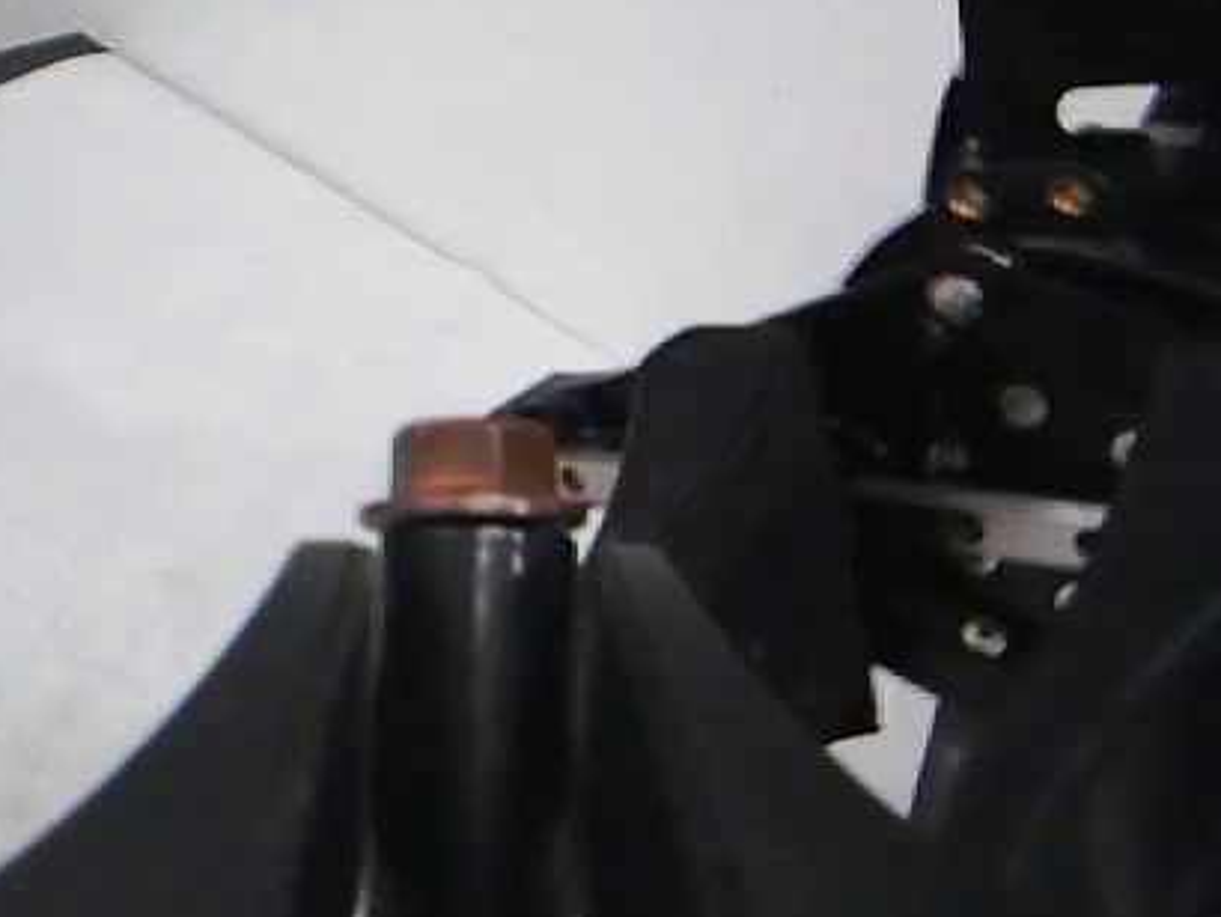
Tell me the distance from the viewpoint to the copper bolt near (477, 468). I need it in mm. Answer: 115 millimeters.
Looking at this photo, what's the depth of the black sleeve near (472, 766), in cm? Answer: 10.9 centimeters.
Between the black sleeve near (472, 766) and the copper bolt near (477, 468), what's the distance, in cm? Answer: 2.2 centimeters.
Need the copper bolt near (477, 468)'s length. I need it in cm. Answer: 1.4 centimeters.
